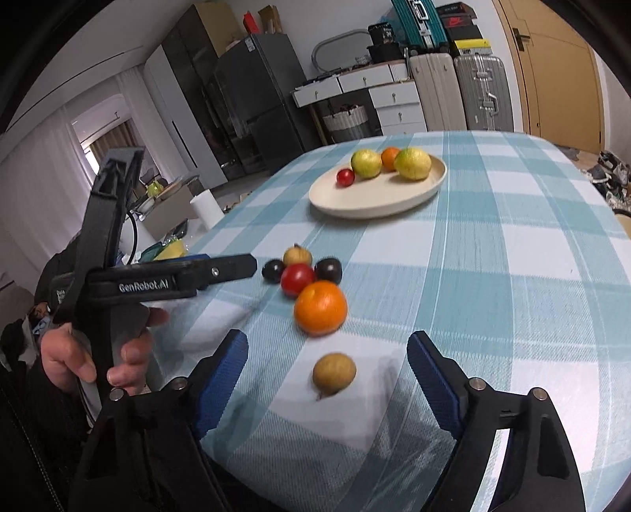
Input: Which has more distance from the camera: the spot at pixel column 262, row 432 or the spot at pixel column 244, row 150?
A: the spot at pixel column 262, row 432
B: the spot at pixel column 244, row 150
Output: B: the spot at pixel column 244, row 150
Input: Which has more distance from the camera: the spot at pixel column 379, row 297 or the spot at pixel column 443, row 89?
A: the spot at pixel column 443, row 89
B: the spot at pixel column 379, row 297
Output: A: the spot at pixel column 443, row 89
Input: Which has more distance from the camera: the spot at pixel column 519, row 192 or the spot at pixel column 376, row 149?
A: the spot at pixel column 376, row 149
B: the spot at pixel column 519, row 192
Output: A: the spot at pixel column 376, row 149
